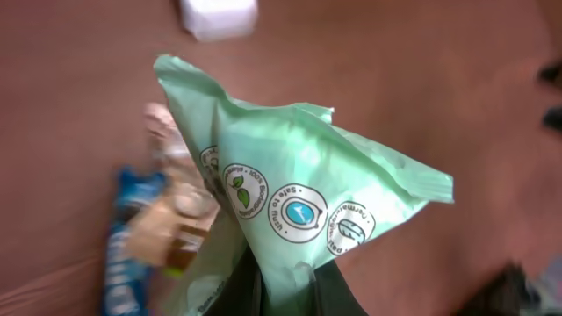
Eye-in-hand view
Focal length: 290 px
- distance from camera to the pale green packet located at (299, 197)? Roughly is fine. Answer in a sentence.
- From where the picture was taken, the pale green packet located at (299, 197) is about 7 centimetres away.
- distance from camera to the point at (262, 161)? Roughly is fine. Answer in a sentence.
- From where the picture was taken, the point at (262, 161) is about 8 centimetres away.
- distance from camera to the point at (355, 49)? Roughly is fine. Answer in a sentence.
- From where the picture was taken, the point at (355, 49) is about 49 centimetres away.
- distance from camera to the point at (511, 84)? Roughly is fine. Answer in a sentence.
- From where the picture was taken, the point at (511, 84) is about 63 centimetres away.
